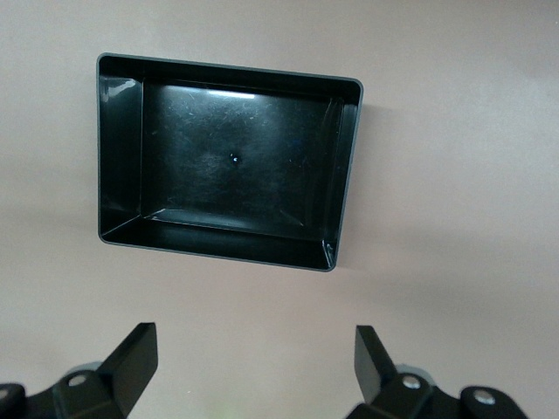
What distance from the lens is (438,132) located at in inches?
19.27

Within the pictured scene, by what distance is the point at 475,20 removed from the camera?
1.494ft

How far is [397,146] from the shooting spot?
498 millimetres

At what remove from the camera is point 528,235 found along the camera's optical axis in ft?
1.684

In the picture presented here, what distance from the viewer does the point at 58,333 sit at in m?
0.604

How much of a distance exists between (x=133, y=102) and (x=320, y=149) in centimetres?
28.0

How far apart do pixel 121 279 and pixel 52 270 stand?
0.123 m

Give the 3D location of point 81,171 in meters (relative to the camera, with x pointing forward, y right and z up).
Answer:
(0.538, -0.321, 0.063)

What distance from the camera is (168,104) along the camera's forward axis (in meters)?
0.506

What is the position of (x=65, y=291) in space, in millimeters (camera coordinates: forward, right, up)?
(585, -379, -142)

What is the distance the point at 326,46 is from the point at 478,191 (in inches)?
12.20

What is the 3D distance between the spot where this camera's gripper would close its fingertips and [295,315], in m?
0.421

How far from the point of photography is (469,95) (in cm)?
47.6

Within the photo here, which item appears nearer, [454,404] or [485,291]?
[454,404]

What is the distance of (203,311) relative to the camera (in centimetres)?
57.7

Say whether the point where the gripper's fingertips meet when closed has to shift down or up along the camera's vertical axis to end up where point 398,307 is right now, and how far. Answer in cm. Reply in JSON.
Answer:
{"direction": "down", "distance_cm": 9.9}

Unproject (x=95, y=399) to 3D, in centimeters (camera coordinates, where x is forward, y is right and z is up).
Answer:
(9.8, -5.5, -5.5)

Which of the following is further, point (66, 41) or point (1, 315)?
point (1, 315)

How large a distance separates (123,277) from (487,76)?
2.109ft

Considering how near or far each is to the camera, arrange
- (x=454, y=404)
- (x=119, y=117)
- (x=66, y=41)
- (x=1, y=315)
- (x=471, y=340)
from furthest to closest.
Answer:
(x=1, y=315) → (x=471, y=340) → (x=66, y=41) → (x=119, y=117) → (x=454, y=404)

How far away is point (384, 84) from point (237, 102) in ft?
0.705

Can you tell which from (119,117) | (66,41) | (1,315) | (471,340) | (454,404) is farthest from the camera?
(1,315)

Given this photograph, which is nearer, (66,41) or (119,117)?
(119,117)

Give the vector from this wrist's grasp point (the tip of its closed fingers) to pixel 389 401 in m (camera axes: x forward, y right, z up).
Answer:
(-0.068, 0.042, 0.005)

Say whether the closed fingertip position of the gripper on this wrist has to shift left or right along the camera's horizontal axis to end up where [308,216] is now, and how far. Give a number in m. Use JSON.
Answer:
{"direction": "right", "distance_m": 0.053}

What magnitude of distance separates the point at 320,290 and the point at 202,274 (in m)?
0.197

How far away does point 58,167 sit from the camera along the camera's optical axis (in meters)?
0.539
